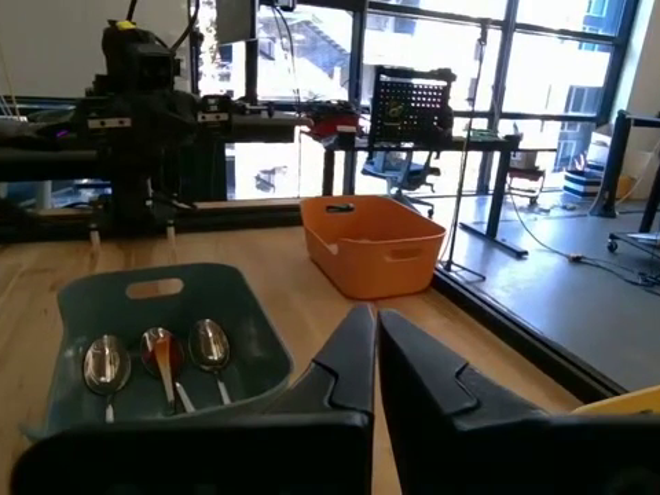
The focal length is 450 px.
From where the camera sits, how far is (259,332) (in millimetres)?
349

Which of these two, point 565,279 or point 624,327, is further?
point 565,279

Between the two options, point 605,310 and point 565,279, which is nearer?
point 605,310

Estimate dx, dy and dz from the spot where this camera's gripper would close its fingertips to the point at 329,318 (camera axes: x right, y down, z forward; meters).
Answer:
(-0.014, 0.059, 0.380)

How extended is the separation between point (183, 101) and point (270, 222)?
27.7 cm

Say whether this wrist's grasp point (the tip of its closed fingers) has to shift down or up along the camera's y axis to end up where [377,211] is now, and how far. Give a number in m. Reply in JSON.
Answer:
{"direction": "up", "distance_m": 0.074}

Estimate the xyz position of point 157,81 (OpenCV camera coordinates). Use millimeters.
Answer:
(-214, -206, 558)

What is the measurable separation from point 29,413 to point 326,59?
363.5 cm

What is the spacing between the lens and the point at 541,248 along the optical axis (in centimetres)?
326.3

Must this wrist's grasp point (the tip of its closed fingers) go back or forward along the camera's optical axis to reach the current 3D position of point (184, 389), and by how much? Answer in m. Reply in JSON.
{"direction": "forward", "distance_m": 0.254}

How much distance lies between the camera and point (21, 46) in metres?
2.644

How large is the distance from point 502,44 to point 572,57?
0.924 m

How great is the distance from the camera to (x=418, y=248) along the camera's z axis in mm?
516

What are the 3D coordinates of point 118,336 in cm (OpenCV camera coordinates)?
(-18.4, 7.7, 39.2)

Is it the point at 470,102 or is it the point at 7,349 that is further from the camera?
the point at 470,102

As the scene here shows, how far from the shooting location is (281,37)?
3335 millimetres

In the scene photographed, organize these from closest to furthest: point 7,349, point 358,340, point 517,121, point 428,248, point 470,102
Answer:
1. point 358,340
2. point 7,349
3. point 428,248
4. point 470,102
5. point 517,121

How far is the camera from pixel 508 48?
159.08 inches

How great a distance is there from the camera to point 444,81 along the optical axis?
2.416m

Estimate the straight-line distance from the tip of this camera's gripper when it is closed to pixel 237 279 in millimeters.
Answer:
306

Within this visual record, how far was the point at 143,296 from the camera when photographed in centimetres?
40.6

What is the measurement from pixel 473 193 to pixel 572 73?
5.702 feet

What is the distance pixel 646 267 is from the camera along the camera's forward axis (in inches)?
116.77

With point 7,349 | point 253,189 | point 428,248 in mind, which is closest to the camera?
point 7,349

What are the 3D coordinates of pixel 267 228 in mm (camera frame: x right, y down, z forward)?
(-106, -31, 764)

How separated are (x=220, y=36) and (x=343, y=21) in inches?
99.84

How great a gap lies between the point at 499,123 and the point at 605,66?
140.2 cm
